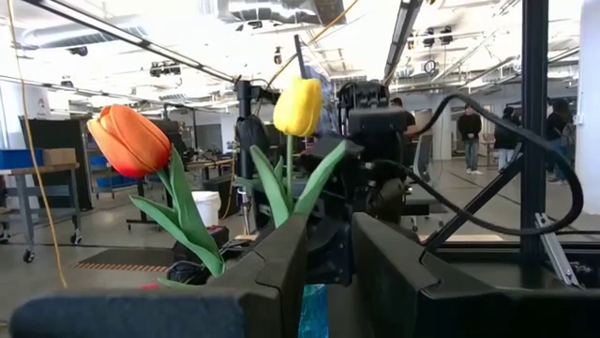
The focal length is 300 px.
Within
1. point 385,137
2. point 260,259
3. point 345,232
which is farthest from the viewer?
point 385,137

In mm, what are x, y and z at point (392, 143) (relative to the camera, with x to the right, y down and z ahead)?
(90, -29, 306)

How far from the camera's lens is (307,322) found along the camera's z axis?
42.3 cm

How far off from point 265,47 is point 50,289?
4.13m

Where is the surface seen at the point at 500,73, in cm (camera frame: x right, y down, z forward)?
(330.5, -163.8, 503.6)

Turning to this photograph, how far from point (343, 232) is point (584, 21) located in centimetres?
478.9

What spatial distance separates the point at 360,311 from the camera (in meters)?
0.52

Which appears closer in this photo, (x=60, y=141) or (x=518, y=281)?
(x=518, y=281)

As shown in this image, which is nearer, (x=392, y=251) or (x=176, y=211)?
(x=392, y=251)

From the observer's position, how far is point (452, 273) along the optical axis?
0.06 m

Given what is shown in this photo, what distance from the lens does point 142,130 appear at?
179mm

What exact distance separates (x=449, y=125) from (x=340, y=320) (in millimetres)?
5280

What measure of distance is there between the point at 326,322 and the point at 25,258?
4142 millimetres

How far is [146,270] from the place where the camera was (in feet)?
9.05

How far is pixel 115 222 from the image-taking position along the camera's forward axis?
4.40 m

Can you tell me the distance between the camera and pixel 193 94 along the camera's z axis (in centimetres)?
550.9

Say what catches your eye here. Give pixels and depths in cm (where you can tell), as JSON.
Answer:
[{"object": "orange tulip", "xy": [130, 141], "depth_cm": 17.4}, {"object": "yellow tulip", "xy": [299, 106]}]

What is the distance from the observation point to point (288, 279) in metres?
0.06
